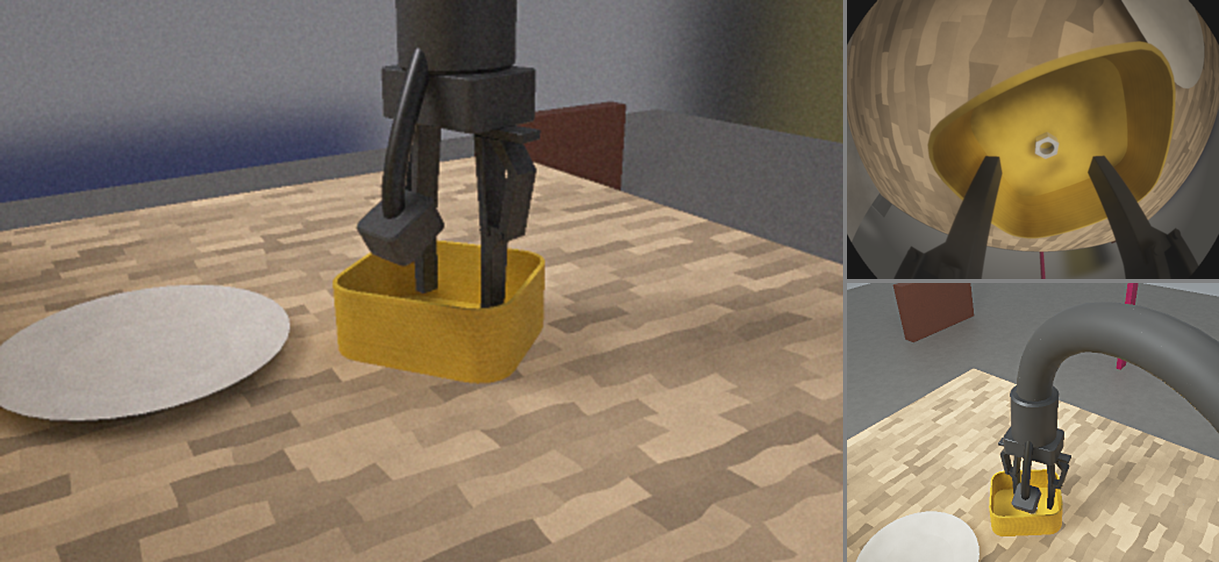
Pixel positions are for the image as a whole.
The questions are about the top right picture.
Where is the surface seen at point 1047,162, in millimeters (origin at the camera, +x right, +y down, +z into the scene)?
(12, 20, 109)

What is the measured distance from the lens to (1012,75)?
0.078 meters

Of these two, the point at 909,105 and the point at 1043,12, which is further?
the point at 909,105

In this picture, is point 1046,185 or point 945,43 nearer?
point 945,43

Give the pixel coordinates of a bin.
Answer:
(1085, 126)

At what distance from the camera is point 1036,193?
12.9cm

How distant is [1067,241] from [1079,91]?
1.071 ft

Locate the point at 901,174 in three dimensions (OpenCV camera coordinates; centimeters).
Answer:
(-21.3, 5.7, 12.6)

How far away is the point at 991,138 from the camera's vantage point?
97 millimetres

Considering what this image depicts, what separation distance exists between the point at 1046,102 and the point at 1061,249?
406mm

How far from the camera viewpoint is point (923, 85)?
74 mm

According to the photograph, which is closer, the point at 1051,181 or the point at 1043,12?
the point at 1043,12

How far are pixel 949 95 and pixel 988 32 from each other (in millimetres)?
54

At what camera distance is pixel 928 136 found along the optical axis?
9.7cm

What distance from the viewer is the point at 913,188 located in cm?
14.0

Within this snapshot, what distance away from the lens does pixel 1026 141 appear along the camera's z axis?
0.324 ft

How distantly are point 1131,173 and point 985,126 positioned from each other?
13.4cm

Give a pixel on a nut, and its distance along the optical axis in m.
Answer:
(1046, 150), 0.099 m

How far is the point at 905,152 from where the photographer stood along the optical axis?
10.6 centimetres
